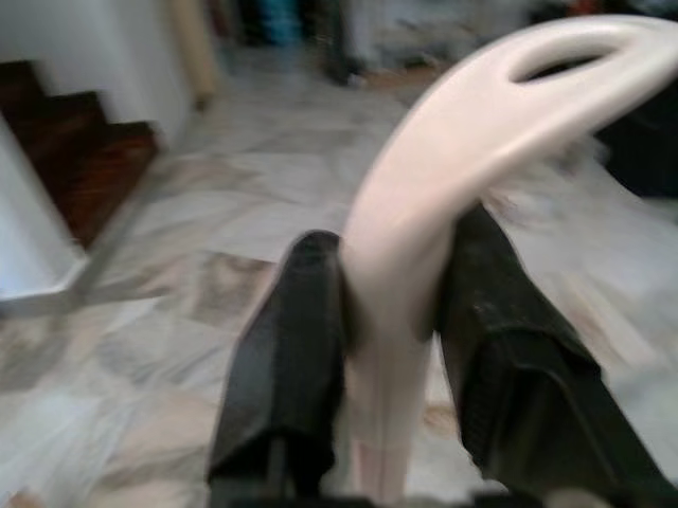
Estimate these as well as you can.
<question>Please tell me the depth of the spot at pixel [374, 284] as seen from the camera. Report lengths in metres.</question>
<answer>Relative to the camera, the spot at pixel [374, 284] sits at a depth of 0.071 metres.</answer>
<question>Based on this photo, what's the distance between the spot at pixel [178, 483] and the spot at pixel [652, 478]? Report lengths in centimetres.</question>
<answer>The 3D distance between the spot at pixel [178, 483] and the spot at pixel [652, 478] comes to 99.3 centimetres.</answer>
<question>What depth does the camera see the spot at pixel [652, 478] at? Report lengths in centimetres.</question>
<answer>From the lens, the spot at pixel [652, 478] is about 6.5 centimetres away.</answer>
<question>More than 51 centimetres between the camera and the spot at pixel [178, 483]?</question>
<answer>Yes</answer>
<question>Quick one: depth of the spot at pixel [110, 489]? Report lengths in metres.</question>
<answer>From the viewpoint of this photo, the spot at pixel [110, 489] is 0.872 metres away.</answer>
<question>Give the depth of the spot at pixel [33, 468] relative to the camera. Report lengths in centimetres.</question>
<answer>From the lens, the spot at pixel [33, 468] is about 92.7 centimetres away.</answer>
